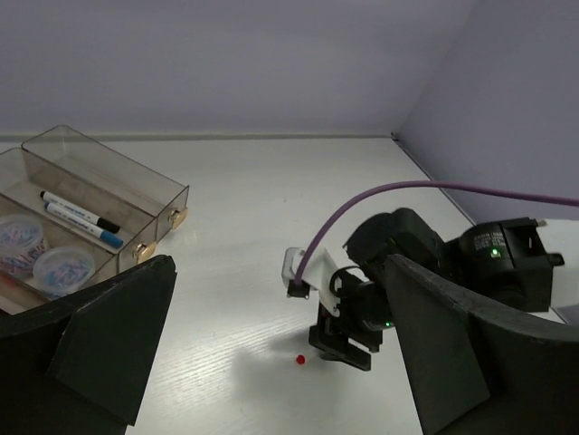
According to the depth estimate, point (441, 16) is 81.4 centimetres from the camera.
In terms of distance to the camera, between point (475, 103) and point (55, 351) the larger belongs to point (475, 103).
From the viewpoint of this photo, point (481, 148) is 87.1 centimetres away.
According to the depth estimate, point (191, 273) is 50.3 centimetres from the camera.
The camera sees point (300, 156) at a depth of 79.8 centimetres.
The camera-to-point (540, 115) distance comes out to 75.5 centimetres.
